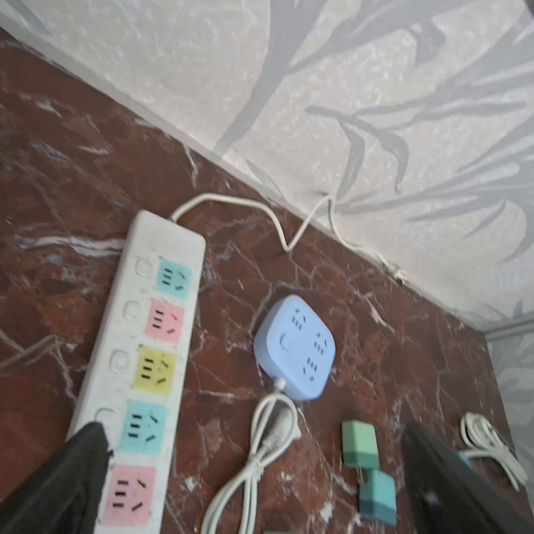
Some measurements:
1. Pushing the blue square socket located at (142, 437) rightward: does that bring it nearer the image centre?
yes
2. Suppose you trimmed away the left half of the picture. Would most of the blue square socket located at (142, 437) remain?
no
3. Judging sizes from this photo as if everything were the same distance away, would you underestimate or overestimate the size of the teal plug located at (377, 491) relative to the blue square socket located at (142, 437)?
underestimate
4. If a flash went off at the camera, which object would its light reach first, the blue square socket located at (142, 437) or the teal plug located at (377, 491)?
the blue square socket
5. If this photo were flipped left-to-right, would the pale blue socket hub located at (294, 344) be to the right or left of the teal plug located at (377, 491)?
right
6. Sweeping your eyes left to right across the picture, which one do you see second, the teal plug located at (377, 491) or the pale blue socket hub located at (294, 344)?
the teal plug
